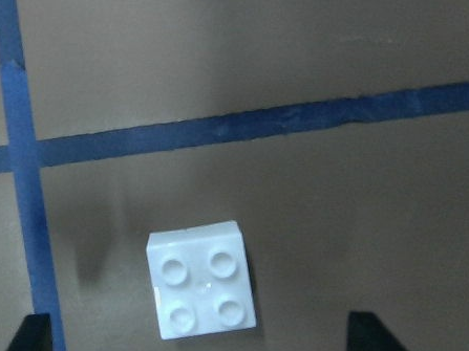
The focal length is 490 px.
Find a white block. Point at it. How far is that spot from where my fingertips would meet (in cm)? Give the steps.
Where the fingertips would meet: at (202, 318), depth ≈ 16.0 cm
White block: at (199, 278), depth ≈ 16.8 cm
Ahead = object depth - fingertip depth = 16.8 - 16.0 = 0.8 cm
Right of the fingertips ≈ 0.0 cm
Down from the fingertips ≈ -1.1 cm
Straight-line distance = √(ahead² + right² + down²) = √(0.8² + 0.0² + (-1.1)²) = 1.4 cm
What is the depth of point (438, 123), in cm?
17.8
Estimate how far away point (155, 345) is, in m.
0.190
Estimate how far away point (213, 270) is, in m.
0.165
